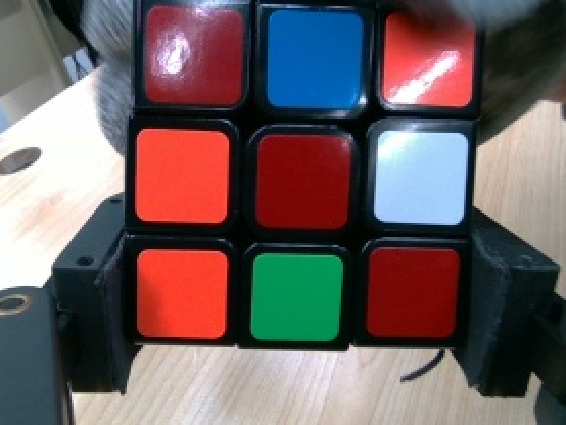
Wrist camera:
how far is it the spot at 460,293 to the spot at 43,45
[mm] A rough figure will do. 1963 millimeters
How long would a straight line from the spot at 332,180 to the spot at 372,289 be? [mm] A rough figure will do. 21 millimeters
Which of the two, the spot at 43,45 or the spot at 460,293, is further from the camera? the spot at 43,45
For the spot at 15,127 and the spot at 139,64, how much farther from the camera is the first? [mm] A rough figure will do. 422 millimeters
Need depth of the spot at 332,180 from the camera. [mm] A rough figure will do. 82 millimeters
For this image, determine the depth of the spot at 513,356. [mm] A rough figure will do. 79 millimeters
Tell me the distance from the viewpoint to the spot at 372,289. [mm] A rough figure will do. 84 millimeters
